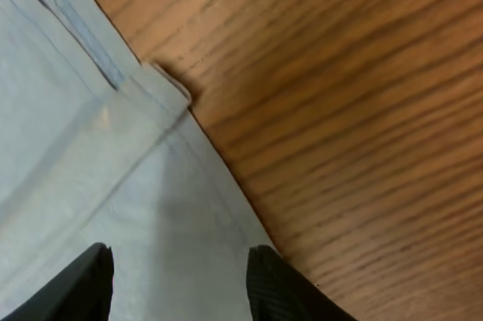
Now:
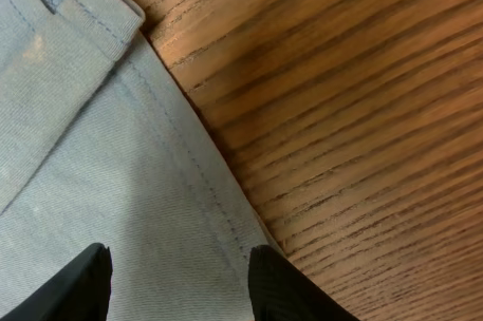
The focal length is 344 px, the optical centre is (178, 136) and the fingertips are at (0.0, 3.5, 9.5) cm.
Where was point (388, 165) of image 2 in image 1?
[387, 210]
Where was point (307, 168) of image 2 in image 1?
[319, 212]
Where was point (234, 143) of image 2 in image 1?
[257, 189]
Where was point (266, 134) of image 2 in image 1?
[284, 183]
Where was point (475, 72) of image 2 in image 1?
[454, 136]
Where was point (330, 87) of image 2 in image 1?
[335, 147]
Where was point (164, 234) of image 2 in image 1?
[199, 266]
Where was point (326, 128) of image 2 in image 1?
[333, 179]
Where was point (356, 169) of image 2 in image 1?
[361, 213]
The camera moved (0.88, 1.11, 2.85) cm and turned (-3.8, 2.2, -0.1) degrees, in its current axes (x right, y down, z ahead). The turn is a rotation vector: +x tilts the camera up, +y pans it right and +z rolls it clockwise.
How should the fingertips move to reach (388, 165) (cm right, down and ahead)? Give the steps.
Match in image 1: (387, 210)
Lens distortion: small
With the camera's turn undone = (387, 210) rotated by (3.8, -2.2, 0.1) degrees = (367, 185)
Shift in x = 367 − 388 = -21 px
Pixels from centre = 367 − 178 = 189 px
Depth = (focal length × move right − pixels from centre × move ahead) / shift = (344 × 0.88 − 189 × 2.85) / (-21) = (302.72 − 538.65) / (-21) = -235.93 / (-21) = 11.2 cm
Right of the camera = (x − centre x) × depth / focal length = (388 − 178) × 11.2 / 344 = 6.8 cm
Down from the camera = (y − centre y) × depth / focal length = (165 − 136) × 11.2 / 344 = 0.9 cm
From the fingertips = (right, down, depth) − fingertips = (6.8, 0.9, 11.2) − (0.0, 3.5, 9.5) = (6.8, -2.6, 1.7) cm
Between the fingers? no
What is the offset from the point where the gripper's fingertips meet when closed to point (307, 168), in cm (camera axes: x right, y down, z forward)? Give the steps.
Match in image 1: (319, 212)
Lens distortion: small
With the camera's turn undone = (319, 212) rotated by (3.8, -2.2, 0.1) degrees = (302, 188)
Shift in y = 188 − 168 = 20 px
Pixels from centre = 188 − 136 = 52 px
Depth = (focal length × move down − pixels from centre × move ahead) / shift = (344 × 1.11 − 52 × 2.85) / 20 = (381.84 − 148.2) / 20 = 233.64 / 20 = 11.7 cm
Right of the camera = (x − centre x) × depth / focal length = (307 − 178) × 11.7 / 344 = 4.4 cm
Down from the camera = (y − centre y) × depth / focal length = (168 − 136) × 11.7 / 344 = 1.1 cm
From the fingertips = (right, down, depth) − fingertips = (4.4, 1.1, 11.7) − (0.0, 3.5, 9.5) = (4.4, -2.4, 2.2) cm
Between the fingers? no
